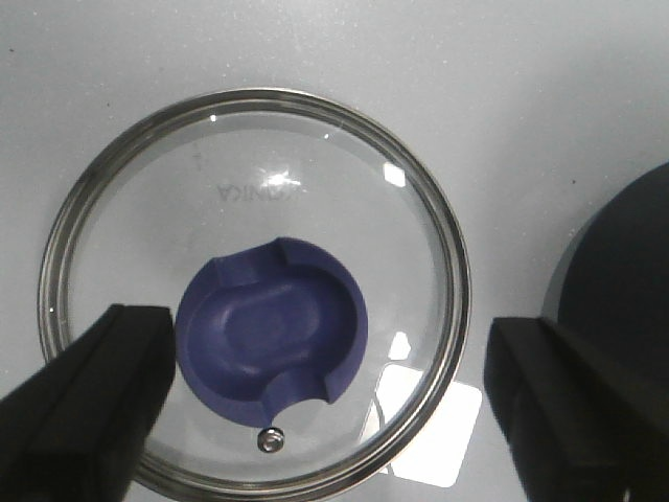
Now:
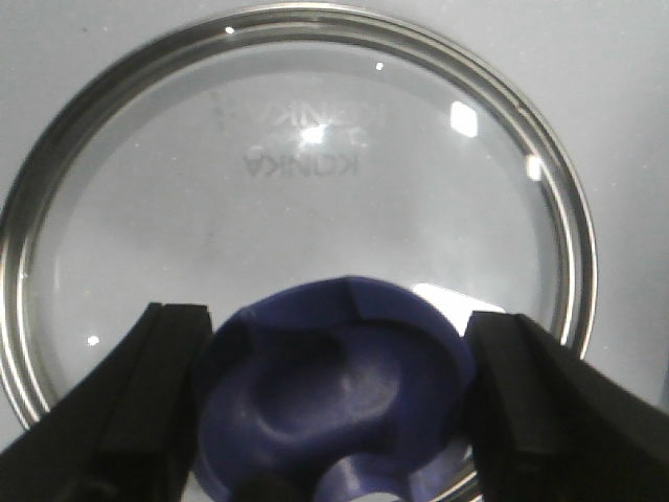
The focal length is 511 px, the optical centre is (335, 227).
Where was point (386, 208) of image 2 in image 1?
[318, 221]
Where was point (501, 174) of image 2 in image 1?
[396, 196]
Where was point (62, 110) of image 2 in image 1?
[90, 157]
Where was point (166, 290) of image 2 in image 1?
[160, 286]
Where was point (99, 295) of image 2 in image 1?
[110, 291]
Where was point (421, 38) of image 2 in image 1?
[335, 107]
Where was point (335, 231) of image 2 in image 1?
hidden
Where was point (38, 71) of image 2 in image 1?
[75, 132]
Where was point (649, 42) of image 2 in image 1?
[484, 107]
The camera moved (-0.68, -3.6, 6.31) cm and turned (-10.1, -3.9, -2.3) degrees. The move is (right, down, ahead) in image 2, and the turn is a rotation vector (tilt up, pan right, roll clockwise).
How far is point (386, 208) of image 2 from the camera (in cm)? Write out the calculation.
In image 1: (318, 221)
Lens distortion: small
With the camera's turn undone = (318, 221) rotated by (10.1, 3.9, 2.3) degrees = (355, 130)
Shift in y = 130 − 208 = -78 px
Pixels from centre = 130 − 227 = -97 px
Depth = (focal length × move down − pixels from centre × move ahead) ÷ shift = (511 × (-3.6) − (-97) × 6.31) ÷ (-78) = (-1839.6 − (-612.07)) ÷ (-78) = -1227.53 ÷ (-78) = 15.7 cm
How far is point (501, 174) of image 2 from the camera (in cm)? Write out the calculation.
In image 1: (396, 196)
Lens distortion: small
With the camera's turn undone = (396, 196) rotated by (10.1, 3.9, 2.3) degrees = (437, 106)
Shift in y = 106 − 174 = -68 px
Pixels from centre = 106 − 227 = -121 px
Depth = (focal length × move down − pixels from centre × move ahead) ÷ shift = (511 × (-3.6) − (-121) × 6.31) ÷ (-68) = (-1839.6 − (-763.51)) ÷ (-68) = -1076.09 ÷ (-68) = 15.8 cm
